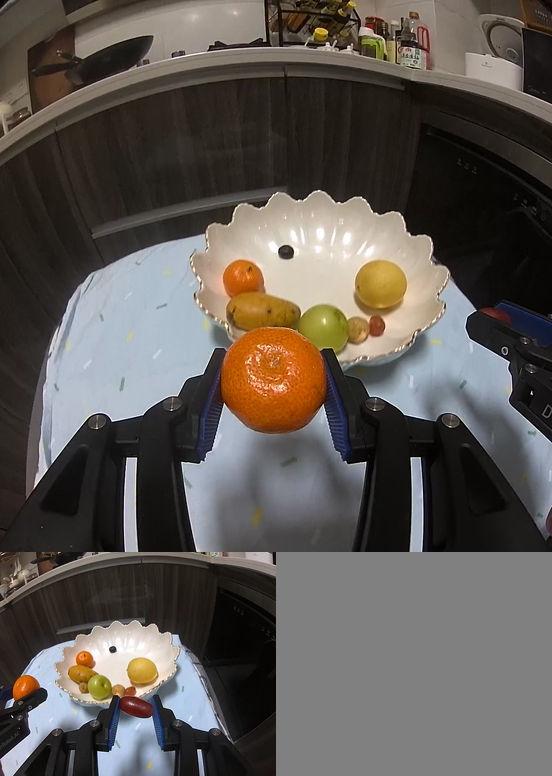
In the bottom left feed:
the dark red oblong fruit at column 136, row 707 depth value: 10.3 cm.
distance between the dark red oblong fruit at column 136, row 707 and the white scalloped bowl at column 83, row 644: 30.5 cm.
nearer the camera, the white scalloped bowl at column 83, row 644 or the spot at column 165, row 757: The spot at column 165, row 757.
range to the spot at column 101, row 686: 23.2 cm.
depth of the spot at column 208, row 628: 68.0 cm.
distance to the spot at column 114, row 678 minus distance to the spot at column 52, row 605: -28.7 cm.
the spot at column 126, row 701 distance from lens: 10.7 cm.
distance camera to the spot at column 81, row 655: 30.5 cm.
